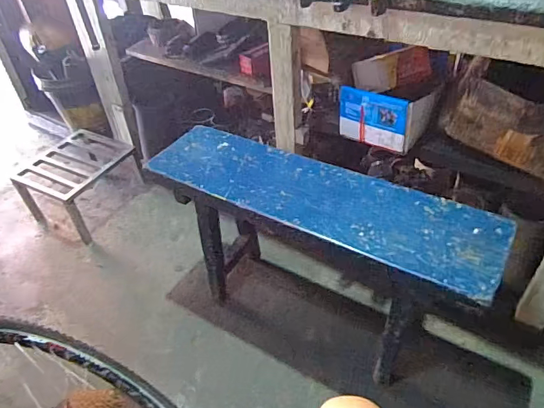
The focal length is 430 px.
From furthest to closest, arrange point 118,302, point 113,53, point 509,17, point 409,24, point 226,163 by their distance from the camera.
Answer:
1. point 113,53
2. point 118,302
3. point 226,163
4. point 409,24
5. point 509,17

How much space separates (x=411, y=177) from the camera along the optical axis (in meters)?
1.136

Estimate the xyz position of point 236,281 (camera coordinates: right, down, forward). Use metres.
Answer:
(-0.114, 0.250, 1.389)

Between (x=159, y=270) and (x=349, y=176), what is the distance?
0.741m

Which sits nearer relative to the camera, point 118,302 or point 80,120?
point 118,302

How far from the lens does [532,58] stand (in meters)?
0.755

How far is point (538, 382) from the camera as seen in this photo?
1.029 meters

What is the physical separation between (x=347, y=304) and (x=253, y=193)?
1.811 feet

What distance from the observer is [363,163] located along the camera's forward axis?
4.451 ft

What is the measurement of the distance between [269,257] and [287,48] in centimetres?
67.2

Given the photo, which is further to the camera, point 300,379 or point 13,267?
point 13,267

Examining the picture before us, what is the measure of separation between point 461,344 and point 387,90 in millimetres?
710

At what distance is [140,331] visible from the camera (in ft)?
4.093

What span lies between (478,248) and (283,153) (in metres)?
0.502

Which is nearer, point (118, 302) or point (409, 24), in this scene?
point (409, 24)

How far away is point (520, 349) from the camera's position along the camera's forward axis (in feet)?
3.882

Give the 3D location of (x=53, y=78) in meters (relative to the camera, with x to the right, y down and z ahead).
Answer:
(-0.886, -0.507, 1.750)

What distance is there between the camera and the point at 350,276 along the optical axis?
1297mm

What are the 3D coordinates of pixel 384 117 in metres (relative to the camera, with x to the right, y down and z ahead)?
(0.269, -0.207, 1.035)

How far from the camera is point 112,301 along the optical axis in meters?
1.365

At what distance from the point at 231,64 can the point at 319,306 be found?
818 mm

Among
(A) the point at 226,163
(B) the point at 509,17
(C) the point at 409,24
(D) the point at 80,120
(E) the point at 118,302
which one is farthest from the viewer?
(D) the point at 80,120

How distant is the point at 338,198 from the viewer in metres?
0.963
